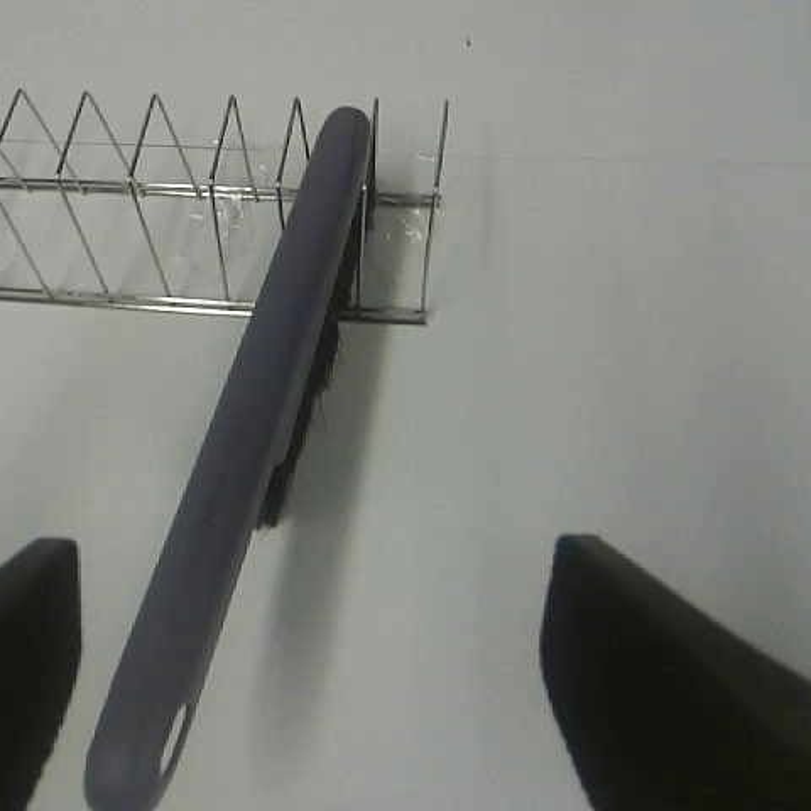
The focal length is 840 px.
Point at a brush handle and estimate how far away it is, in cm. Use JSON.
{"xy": [163, 668], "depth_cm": 28.3}
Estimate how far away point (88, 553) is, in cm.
43.7
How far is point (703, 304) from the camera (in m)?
0.47
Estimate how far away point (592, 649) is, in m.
0.10
